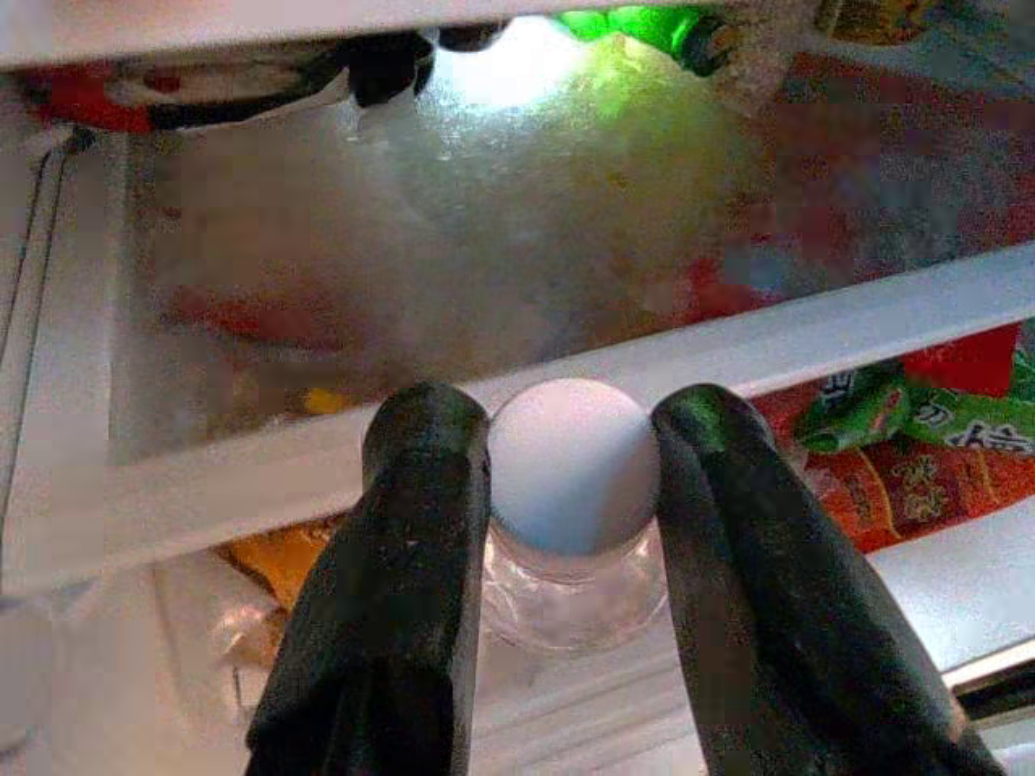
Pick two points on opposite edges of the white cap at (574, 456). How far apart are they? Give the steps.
Physical span ≈ 2.6 cm
Edge pixels: (574, 379), (574, 555)
Apparent span = 555 - 379 = 176 px
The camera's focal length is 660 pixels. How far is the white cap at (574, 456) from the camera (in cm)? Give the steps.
Distance from the camera = focal length × physical span / apparent span = 660 × 2.6 / 176 = 9.8 cm
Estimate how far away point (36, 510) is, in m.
0.212
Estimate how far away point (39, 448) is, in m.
0.221
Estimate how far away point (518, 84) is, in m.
0.390
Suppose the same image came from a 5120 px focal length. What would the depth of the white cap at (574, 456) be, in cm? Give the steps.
Distance from the camera = focal length × physical span / apparent span = 5120 × 2.6 / 176 = 75.6 cm
